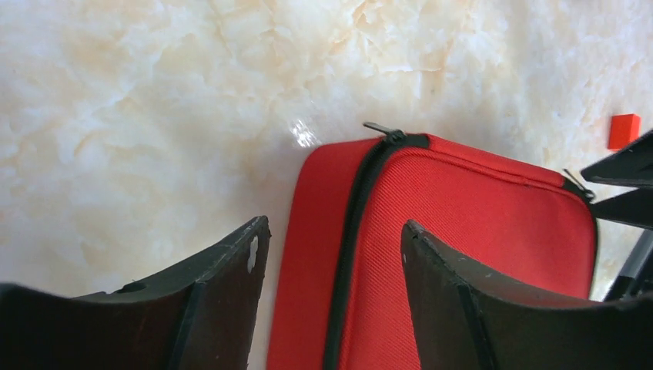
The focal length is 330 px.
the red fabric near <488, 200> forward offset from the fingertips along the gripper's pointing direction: 0.054 m
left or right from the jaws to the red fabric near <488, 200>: right
